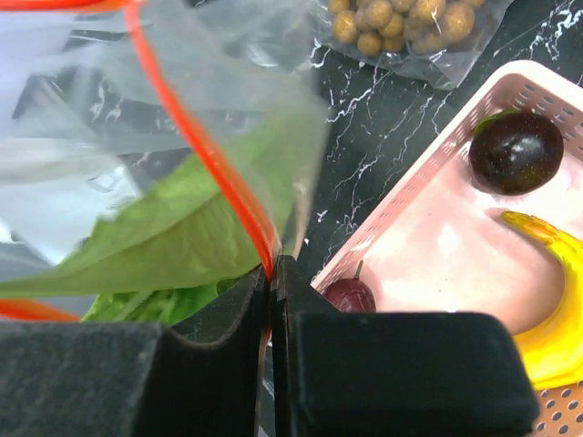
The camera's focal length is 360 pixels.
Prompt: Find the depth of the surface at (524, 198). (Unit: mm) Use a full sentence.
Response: The estimated depth of the surface at (524, 198) from the camera is 311 mm.

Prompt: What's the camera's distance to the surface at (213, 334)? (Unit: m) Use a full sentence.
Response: The range from the camera to the surface at (213, 334) is 0.068 m.

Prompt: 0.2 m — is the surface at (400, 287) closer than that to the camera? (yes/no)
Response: No.

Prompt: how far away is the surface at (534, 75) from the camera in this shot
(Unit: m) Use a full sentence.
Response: The z-distance from the camera to the surface at (534, 75) is 0.236 m.

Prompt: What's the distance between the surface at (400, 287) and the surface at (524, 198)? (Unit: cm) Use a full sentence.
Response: Taking depth into account, the surface at (400, 287) and the surface at (524, 198) are 13.8 cm apart.

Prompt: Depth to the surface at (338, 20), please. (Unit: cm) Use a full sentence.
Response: The surface at (338, 20) has a depth from the camera of 32.7 cm.

